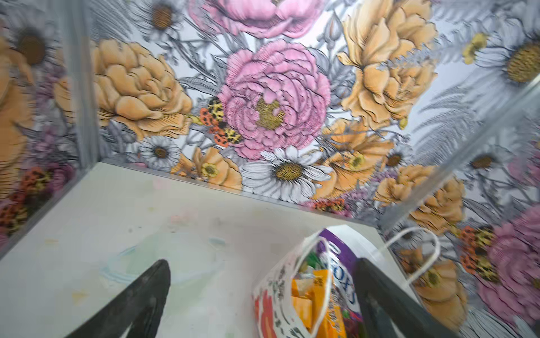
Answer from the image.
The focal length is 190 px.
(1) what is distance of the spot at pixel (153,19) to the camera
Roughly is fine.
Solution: 442 millimeters.
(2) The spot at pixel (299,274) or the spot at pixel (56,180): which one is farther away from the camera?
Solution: The spot at pixel (56,180).
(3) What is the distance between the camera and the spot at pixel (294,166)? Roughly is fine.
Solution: 704 millimeters.
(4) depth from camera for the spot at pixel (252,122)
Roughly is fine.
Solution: 599 millimeters.
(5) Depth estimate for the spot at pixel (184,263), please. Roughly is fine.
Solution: 458 millimeters.
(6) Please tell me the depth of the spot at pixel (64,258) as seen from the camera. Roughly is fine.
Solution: 386 millimeters.
